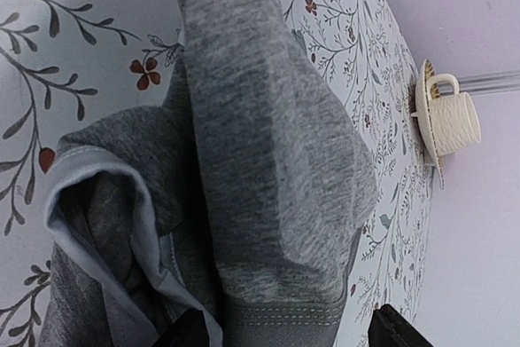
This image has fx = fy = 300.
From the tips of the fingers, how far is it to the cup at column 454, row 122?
440 mm.

